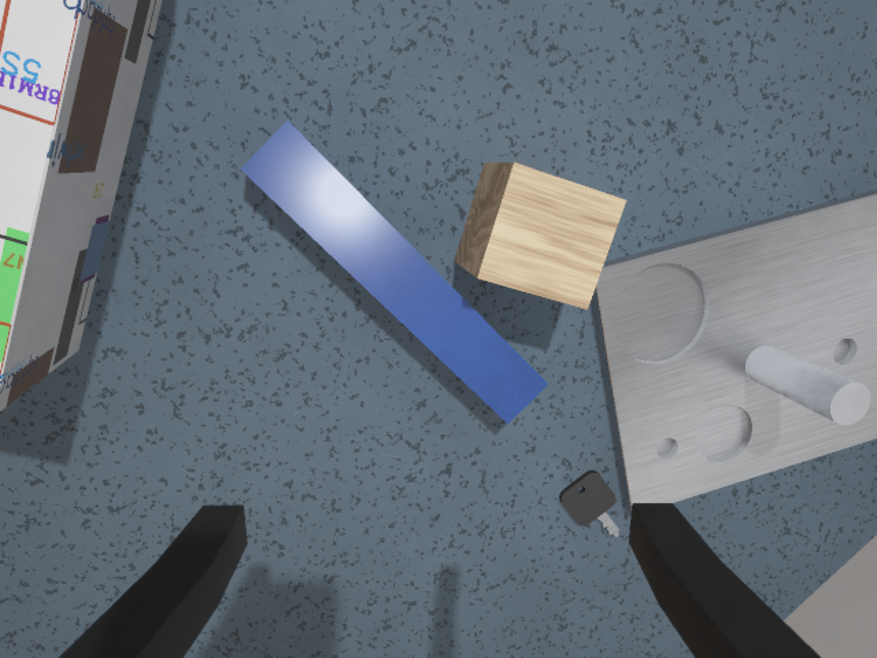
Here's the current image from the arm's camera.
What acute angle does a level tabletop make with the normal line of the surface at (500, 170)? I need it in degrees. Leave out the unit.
0
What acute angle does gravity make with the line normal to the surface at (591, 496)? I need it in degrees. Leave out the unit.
1
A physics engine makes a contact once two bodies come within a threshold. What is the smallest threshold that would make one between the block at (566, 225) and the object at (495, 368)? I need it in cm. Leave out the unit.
1.0
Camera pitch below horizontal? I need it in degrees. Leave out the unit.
72
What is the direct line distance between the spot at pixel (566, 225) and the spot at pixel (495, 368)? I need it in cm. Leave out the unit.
8.0
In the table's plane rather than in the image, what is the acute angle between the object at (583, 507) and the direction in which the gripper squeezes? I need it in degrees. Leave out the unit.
54
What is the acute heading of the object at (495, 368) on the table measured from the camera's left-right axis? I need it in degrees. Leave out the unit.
46
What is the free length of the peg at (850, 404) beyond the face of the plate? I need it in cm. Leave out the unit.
6.1
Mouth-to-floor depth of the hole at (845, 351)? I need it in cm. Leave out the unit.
0.5
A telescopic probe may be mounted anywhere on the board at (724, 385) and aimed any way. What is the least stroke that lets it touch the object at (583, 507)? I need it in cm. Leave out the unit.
0.5
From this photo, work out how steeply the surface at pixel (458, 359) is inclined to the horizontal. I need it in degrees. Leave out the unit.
0
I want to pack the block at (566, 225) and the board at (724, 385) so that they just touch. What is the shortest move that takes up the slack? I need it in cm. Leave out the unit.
1.5
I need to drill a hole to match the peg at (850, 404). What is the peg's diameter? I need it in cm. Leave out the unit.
2.1
